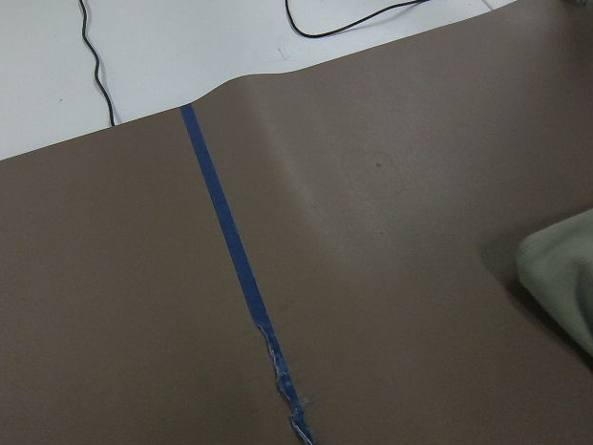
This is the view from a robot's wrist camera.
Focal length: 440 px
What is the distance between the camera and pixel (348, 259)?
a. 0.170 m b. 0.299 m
b
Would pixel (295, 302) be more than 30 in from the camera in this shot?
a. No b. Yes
a
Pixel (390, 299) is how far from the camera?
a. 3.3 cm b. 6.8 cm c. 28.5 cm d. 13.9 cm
c
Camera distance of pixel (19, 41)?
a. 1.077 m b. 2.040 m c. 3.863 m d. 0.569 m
d
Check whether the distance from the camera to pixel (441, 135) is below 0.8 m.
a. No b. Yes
b
